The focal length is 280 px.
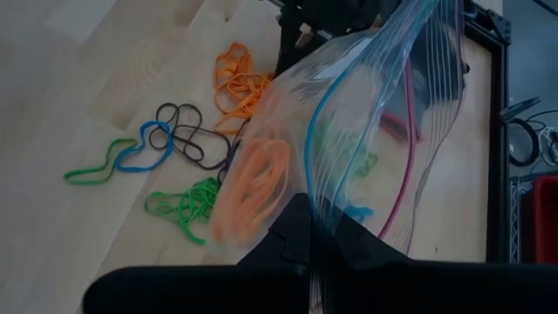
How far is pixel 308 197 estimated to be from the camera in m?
0.099

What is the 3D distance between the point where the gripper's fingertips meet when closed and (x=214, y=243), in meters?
0.220

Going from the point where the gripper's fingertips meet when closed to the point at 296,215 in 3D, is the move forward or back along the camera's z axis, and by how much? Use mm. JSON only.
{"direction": "back", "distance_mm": 27}

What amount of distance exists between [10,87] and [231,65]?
0.229m

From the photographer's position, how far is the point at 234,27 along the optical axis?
38.9 cm

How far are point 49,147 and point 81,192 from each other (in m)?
0.055

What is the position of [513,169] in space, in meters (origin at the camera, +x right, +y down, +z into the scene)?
(1.359, 0.067, 1.645)

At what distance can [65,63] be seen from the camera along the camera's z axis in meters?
0.305

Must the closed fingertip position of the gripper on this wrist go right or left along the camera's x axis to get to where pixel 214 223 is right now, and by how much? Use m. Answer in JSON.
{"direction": "left", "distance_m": 0.084}

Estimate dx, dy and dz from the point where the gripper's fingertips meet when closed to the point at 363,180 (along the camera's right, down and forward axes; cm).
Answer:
(9.9, 1.2, 27.7)

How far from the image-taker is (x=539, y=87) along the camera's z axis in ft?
6.806

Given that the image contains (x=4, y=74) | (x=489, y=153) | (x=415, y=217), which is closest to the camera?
(x=4, y=74)

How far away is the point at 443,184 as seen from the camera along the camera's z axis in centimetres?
43.2

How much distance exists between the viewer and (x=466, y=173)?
456mm

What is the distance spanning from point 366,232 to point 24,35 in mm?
403

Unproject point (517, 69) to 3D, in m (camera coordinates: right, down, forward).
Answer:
(1.729, -0.655, 2.062)

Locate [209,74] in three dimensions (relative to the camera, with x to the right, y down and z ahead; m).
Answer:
(-0.092, -0.106, 0.356)

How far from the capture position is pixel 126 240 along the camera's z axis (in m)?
0.275

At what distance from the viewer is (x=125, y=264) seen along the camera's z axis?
0.269 m

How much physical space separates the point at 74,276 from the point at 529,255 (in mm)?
1350

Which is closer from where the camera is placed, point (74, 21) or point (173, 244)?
point (173, 244)

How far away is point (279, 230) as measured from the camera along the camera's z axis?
0.074m

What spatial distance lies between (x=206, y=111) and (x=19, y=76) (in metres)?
0.187

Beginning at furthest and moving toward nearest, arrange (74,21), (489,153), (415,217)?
(489,153), (415,217), (74,21)

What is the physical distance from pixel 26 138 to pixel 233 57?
9.40 inches

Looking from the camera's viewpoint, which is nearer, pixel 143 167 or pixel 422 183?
pixel 143 167

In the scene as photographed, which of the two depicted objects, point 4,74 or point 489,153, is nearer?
point 4,74
